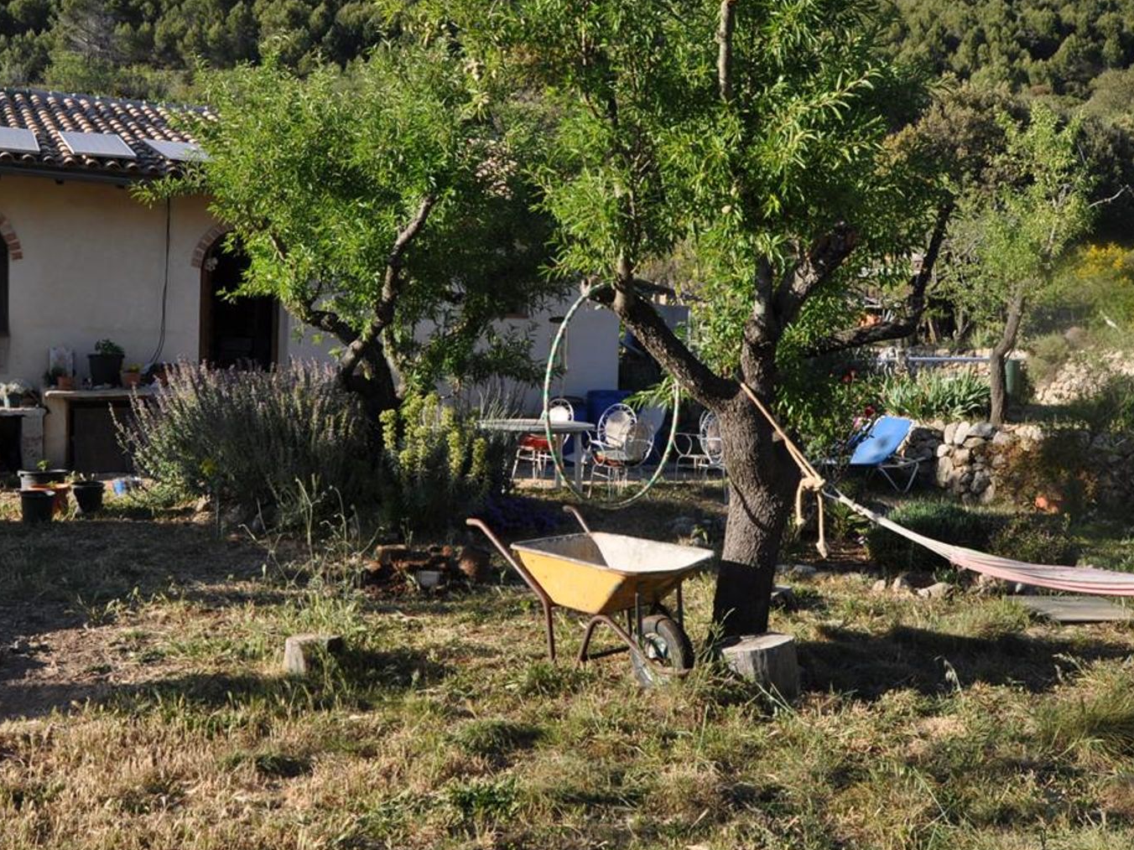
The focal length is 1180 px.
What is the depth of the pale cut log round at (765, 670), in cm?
504.3
